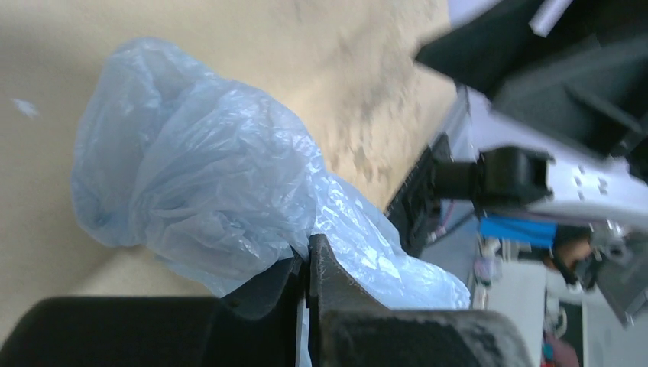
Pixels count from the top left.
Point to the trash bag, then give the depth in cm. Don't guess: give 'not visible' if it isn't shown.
column 206, row 169, 12 cm

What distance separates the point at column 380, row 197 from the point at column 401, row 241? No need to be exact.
8 cm

